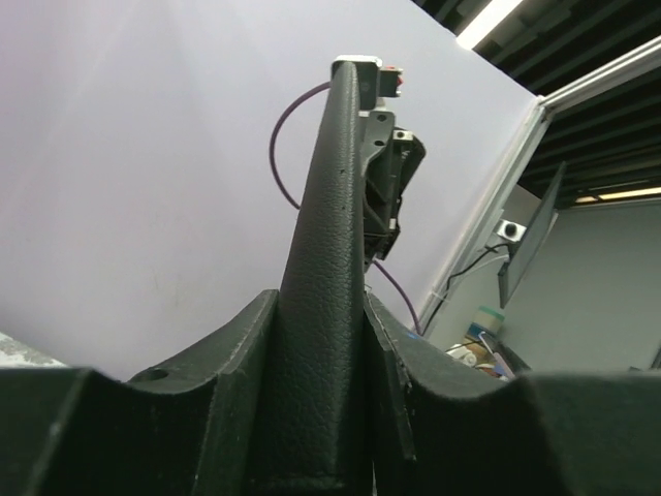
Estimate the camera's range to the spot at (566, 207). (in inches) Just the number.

153.2

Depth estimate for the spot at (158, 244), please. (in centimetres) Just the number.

77.1

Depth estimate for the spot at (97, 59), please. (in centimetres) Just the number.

74.4

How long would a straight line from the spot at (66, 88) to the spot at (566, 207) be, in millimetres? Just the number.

4242

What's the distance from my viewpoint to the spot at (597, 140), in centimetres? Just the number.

282.6

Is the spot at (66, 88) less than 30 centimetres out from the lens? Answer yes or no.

no

